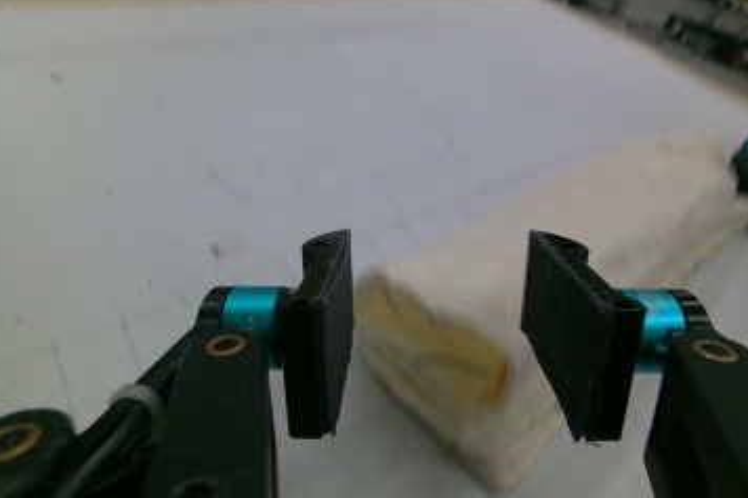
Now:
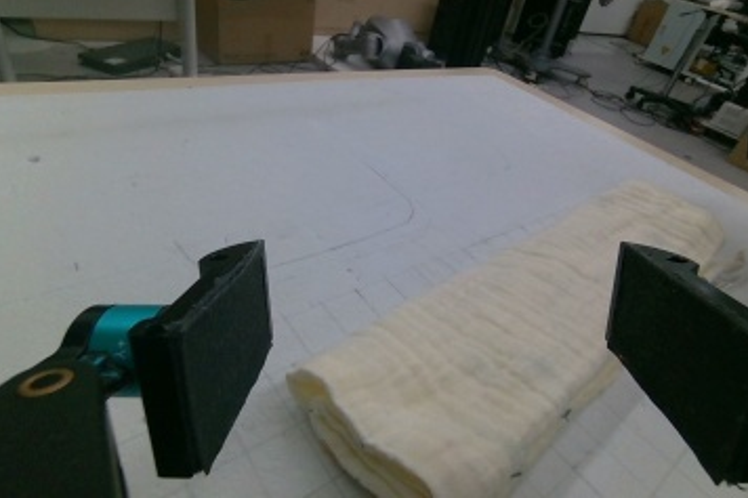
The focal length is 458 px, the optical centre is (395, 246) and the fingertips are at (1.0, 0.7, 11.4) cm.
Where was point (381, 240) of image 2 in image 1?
[419, 169]
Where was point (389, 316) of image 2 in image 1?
[432, 247]
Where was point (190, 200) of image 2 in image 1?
[220, 124]
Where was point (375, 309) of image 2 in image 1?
[416, 239]
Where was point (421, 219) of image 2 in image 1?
[460, 149]
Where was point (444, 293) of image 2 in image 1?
[486, 226]
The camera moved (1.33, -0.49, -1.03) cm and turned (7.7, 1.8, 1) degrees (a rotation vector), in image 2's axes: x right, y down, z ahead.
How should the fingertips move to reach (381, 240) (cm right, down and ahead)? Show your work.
Match in image 1: (419, 169)
Lens distortion: small
Without the rotation = (419, 169) rotated by (-7.7, -1.8, -1) degrees = (404, 231)
Disparity in x = 404 - 381 = 23 px
Pixels from centre = 404 - 395 = 9 px
Depth = (focal length · move right - pixels from centre · move ahead) / disparity = (458 · 1.33 - 9 · (-1.03)) / 23 = (609.14 - (-9.27)) / 23 = 618.41 / 23 = 26.9 cm
Right of the camera = (x - centre x) · depth / focal length = (381 - 395) · 26.9 / 458 = -0.8 cm
Down from the camera = (y - centre y) · depth / focal length = (240 - 246) · 26.9 / 458 = -0.4 cm
Offset = (right, down, depth) - fingertips = (-0.8, -0.4, 26.9) - (1.0, 0.7, 11.4) = (-1.8, -1.1, 15.5) cm
Between the fingers? no
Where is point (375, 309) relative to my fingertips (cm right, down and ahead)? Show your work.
Match in image 1: (416, 239)
Lens distortion: small
Without the rotation = (416, 239) rotated by (-7.7, -1.8, -1) degrees = (402, 301)
Disparity in x = 402 - 375 = 27 px
Pixels from centre = 402 - 395 = 7 px
Depth = (focal length · move right - pixels from centre · move ahead) / disparity = (458 · 1.33 - 7 · (-1.03)) / 27 = (609.14 - (-7.21)) / 27 = 616.35 / 27 = 22.8 cm
Right of the camera = (x - centre x) · depth / focal length = (375 - 395) · 22.8 / 458 = -1.0 cm
Down from the camera = (y - centre y) · depth / focal length = (309 - 246) · 22.8 / 458 = 3.1 cm
Offset = (right, down, depth) - fingertips = (-1.0, 3.1, 22.8) - (1.0, 0.7, 11.4) = (-2.0, 2.4, 11.4) cm
Between the fingers? no
